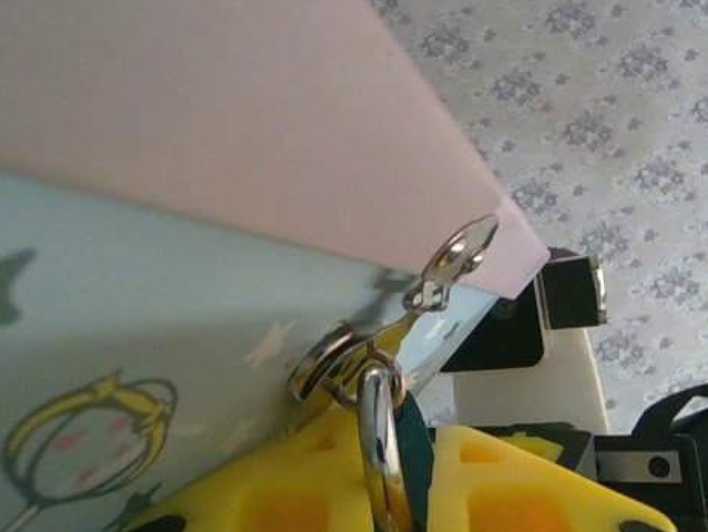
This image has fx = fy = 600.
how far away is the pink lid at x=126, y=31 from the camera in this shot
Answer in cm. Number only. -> 3.4
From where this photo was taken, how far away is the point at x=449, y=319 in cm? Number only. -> 12.2
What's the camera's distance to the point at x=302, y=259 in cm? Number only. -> 5.9
